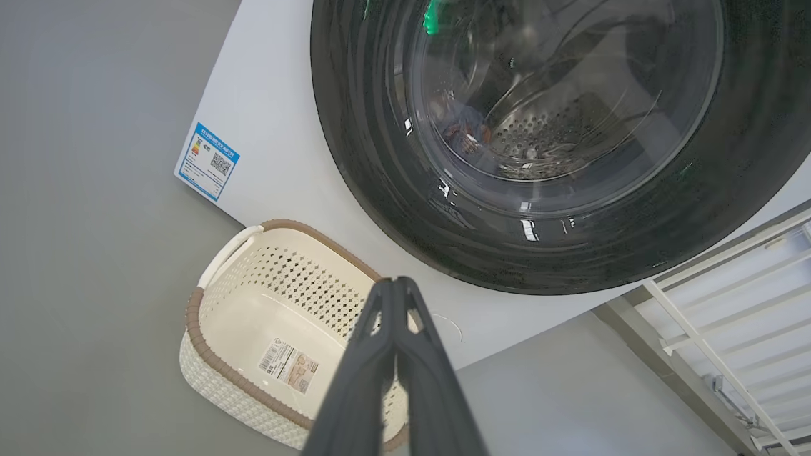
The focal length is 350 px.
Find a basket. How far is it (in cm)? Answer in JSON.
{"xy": [276, 301], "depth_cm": 52.7}
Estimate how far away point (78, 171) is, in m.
0.450
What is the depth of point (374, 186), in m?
0.410
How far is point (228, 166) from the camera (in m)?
0.482
